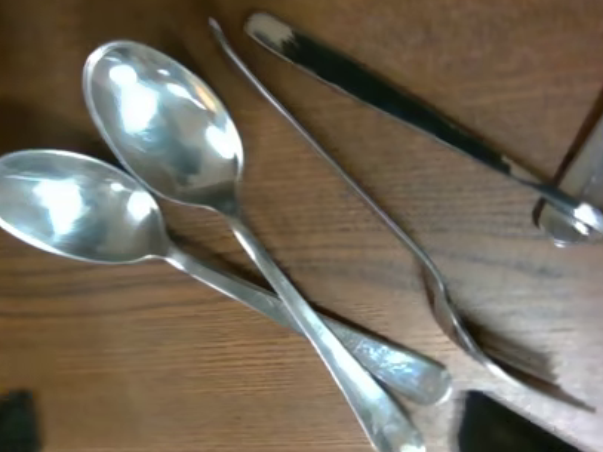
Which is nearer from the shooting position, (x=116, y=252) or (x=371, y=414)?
(x=116, y=252)

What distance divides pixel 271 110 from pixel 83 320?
0.387 ft

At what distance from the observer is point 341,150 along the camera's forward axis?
17.5 centimetres

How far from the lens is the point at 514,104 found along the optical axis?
0.561ft

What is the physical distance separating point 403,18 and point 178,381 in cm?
16.5

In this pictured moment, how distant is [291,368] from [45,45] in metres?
0.16

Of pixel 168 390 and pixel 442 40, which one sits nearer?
pixel 442 40

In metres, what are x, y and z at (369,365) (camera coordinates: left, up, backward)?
(-0.027, -0.056, -0.196)

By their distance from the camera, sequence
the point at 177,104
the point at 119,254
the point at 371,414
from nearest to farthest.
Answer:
the point at 177,104 → the point at 119,254 → the point at 371,414

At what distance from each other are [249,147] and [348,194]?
0.04 meters

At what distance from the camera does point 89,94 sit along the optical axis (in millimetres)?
153

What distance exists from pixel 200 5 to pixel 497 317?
0.16 meters

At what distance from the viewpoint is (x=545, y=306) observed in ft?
0.62

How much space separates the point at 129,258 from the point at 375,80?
110 mm

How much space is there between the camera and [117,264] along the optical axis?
0.19 metres

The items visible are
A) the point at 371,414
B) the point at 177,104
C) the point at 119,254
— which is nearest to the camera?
the point at 177,104

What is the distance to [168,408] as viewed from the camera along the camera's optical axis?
0.672ft

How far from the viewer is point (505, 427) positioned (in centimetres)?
8.1

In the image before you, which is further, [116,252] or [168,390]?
[168,390]

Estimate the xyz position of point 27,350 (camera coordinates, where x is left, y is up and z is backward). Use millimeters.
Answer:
(122, -56, -199)

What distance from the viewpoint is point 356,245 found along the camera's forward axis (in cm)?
18.4

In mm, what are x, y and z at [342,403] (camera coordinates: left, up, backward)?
(-17, -74, -202)

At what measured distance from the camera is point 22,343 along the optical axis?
19.8 centimetres
